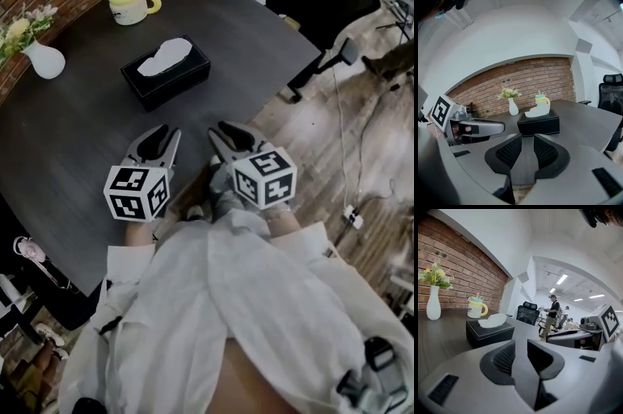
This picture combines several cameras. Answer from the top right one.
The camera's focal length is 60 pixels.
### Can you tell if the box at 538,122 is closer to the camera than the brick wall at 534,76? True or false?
True.

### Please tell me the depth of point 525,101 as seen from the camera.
0.866 metres.

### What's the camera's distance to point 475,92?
0.863 metres.

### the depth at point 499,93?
0.862 metres.

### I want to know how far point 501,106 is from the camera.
0.889 metres.

